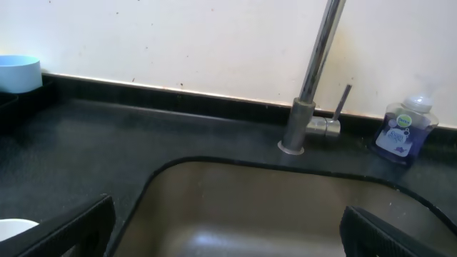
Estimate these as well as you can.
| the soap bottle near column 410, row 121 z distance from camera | 361 mm |
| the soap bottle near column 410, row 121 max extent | 111 mm |
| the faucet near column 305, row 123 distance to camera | 353 mm |
